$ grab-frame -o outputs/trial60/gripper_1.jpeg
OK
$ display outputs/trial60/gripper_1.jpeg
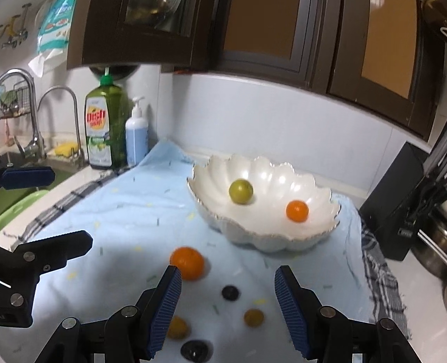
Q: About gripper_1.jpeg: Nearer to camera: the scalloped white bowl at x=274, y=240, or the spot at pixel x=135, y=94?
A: the scalloped white bowl at x=274, y=240
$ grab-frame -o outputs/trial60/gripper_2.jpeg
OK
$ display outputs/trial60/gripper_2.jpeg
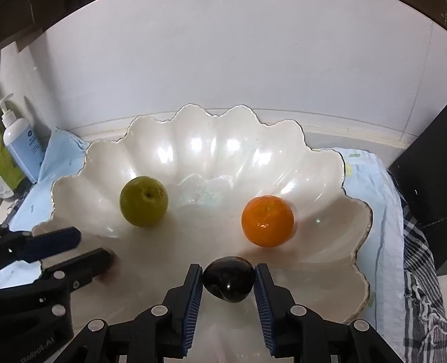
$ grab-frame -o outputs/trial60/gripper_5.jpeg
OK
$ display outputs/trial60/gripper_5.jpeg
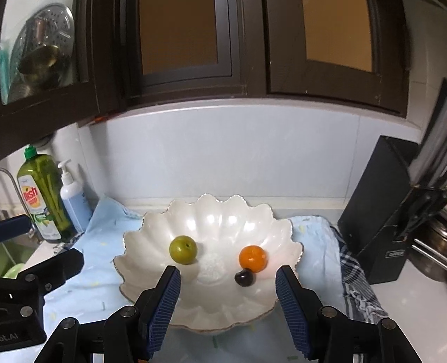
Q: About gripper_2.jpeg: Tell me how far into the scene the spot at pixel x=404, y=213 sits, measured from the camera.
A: 0.185 meters
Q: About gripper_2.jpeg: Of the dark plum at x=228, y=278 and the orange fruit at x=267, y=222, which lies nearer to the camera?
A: the dark plum
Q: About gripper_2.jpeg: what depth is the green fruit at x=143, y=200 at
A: 0.181 meters
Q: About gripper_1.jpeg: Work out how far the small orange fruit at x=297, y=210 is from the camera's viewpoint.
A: 0.387 meters
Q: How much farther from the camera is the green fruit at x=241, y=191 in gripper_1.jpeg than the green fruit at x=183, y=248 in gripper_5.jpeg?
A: 0.078 meters
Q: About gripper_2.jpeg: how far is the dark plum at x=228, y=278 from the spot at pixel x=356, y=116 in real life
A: 0.260 meters
